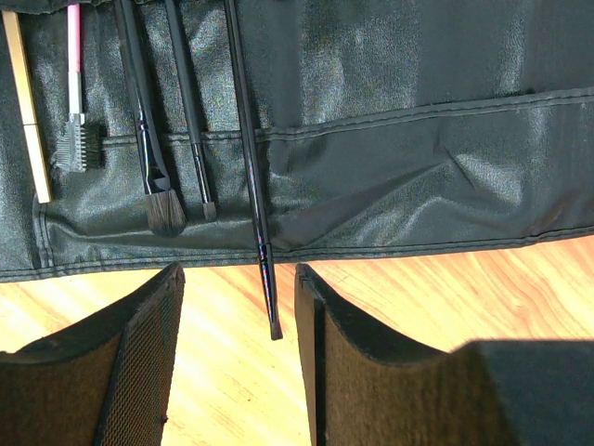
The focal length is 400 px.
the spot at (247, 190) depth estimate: 20.9 centimeters
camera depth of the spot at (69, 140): 19.4 centimeters
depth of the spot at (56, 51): 18.9 centimeters
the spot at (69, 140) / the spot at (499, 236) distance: 23.0 centimeters
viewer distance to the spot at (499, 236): 22.0 centimeters
